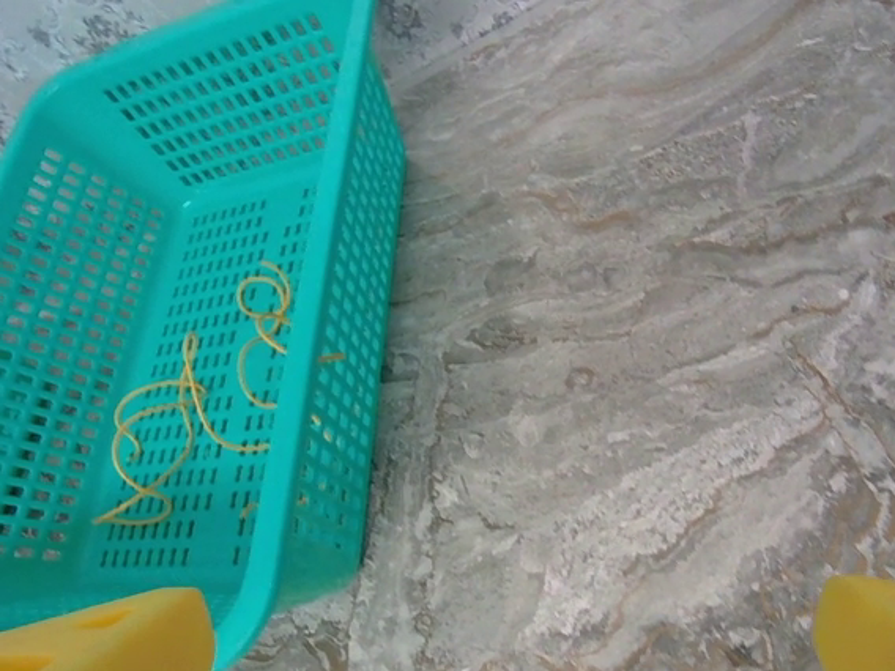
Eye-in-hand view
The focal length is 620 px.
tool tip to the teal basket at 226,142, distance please Approximately 428 millimetres
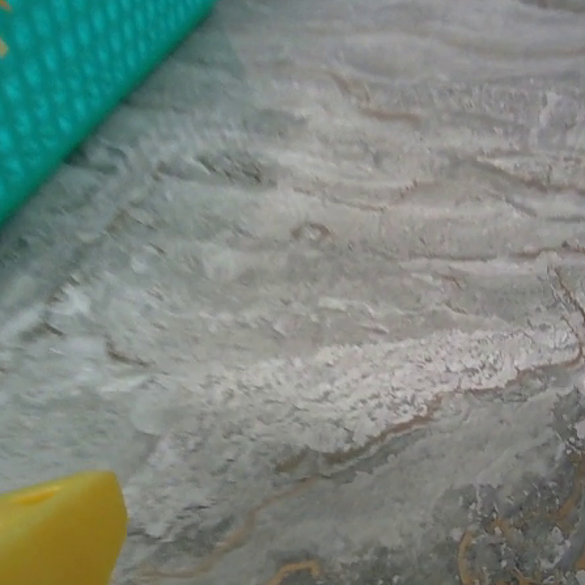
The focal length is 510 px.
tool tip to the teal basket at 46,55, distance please Approximately 187 millimetres
